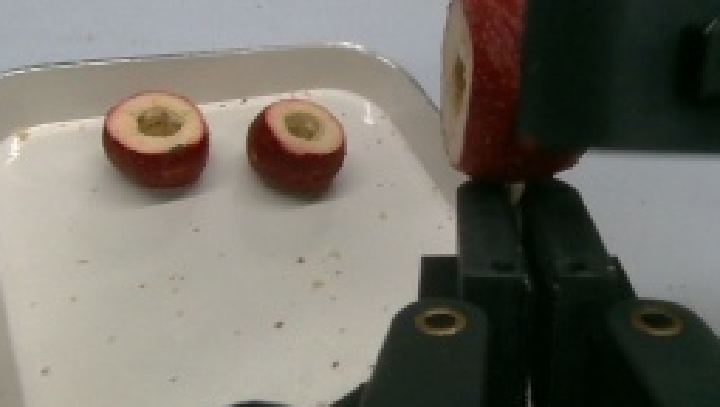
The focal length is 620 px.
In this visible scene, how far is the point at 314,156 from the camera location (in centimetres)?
19.6

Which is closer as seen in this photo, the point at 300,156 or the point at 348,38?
the point at 300,156

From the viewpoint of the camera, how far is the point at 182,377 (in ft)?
0.53

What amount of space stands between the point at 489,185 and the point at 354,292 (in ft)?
0.33

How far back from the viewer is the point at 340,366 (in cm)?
17.2

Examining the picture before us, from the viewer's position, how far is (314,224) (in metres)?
0.20

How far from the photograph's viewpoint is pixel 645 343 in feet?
0.20

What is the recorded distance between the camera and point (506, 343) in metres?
0.08

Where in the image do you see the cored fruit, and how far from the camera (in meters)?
(487, 86), 0.084 meters

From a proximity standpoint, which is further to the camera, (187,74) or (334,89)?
(334,89)

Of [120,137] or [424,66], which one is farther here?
[424,66]

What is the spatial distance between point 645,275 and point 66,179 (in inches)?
7.89

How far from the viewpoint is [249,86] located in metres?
0.23

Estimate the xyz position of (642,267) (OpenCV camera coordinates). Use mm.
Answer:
(110, 25, 226)

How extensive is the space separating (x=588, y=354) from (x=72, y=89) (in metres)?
0.19

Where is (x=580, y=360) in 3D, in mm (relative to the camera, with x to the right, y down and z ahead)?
(27, 19, 73)

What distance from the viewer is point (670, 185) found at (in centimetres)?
26.4
